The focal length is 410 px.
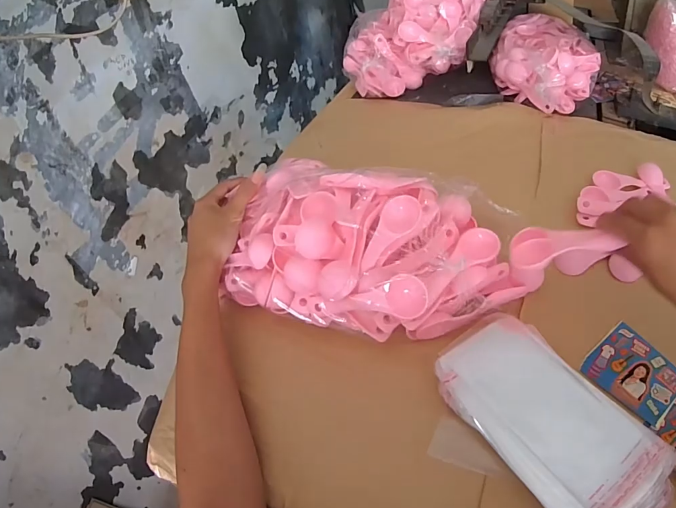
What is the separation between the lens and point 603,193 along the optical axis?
387mm

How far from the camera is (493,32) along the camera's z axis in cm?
59.6

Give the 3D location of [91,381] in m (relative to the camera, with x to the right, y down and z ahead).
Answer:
(-0.574, 0.265, 0.783)

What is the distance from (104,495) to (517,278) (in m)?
1.05

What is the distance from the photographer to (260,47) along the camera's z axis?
1.07 metres

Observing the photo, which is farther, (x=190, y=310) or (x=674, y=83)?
(x=674, y=83)

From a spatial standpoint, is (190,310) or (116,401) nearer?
(190,310)

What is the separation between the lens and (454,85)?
63.4 centimetres

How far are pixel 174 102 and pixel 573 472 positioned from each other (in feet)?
3.28

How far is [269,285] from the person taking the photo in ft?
1.30

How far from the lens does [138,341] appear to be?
0.91 m

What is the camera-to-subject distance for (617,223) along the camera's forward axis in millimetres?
268

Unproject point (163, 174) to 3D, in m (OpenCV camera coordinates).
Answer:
(-0.421, -0.189, 0.913)

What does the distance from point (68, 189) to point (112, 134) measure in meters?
0.15

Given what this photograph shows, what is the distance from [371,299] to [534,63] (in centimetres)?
42.3

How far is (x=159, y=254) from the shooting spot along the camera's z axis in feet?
3.08

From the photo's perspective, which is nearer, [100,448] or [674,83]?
[674,83]

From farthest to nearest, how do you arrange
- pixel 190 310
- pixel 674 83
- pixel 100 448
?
pixel 100 448 → pixel 674 83 → pixel 190 310

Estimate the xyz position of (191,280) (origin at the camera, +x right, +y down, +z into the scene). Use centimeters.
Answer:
(-14.9, 2.4, 39.9)

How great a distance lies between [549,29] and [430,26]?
22.9cm

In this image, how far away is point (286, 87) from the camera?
121.1 centimetres

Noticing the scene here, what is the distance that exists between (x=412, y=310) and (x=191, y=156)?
83.0 cm

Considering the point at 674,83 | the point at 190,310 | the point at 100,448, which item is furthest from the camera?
the point at 100,448
